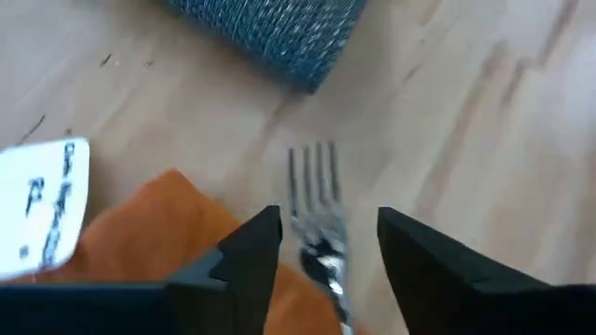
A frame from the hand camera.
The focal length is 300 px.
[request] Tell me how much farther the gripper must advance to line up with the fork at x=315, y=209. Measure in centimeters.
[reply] 3.4 centimeters.
